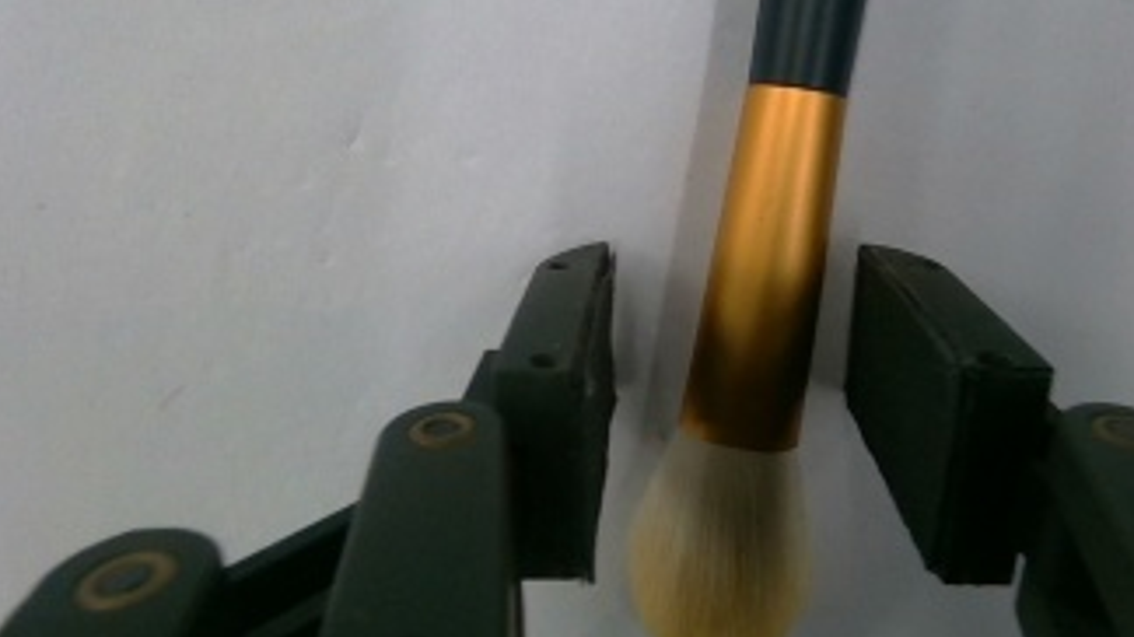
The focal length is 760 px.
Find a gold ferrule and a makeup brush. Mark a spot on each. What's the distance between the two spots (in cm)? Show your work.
Gold ferrule: pixel (757, 316), depth: about 9.9 cm
Makeup brush: pixel (715, 558), depth: about 10.4 cm
Difference in the image plane: about 3.3 cm
Depth difference = 10.4 - 9.9 = 0.5 cm
Straight-line distance = sqrt(difference in the image plane^2 + depth difference^2) = sqrt(3.3^2 + 0.5^2) = 3.3 cm
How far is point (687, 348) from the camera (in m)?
0.113
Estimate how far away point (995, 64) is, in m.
0.103
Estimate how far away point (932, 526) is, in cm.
7.5
